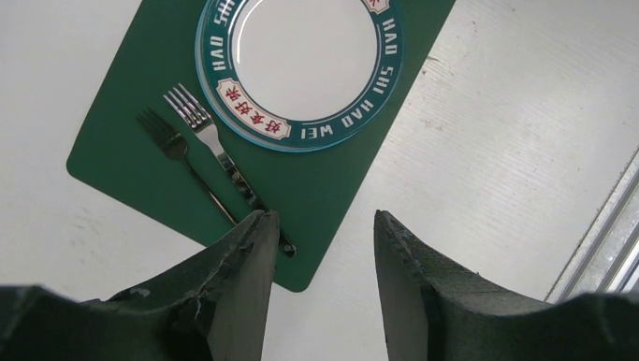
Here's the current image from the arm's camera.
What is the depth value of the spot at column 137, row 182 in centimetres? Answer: 43.4
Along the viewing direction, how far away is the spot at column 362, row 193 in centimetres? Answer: 42.6
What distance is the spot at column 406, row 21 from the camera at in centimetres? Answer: 40.8
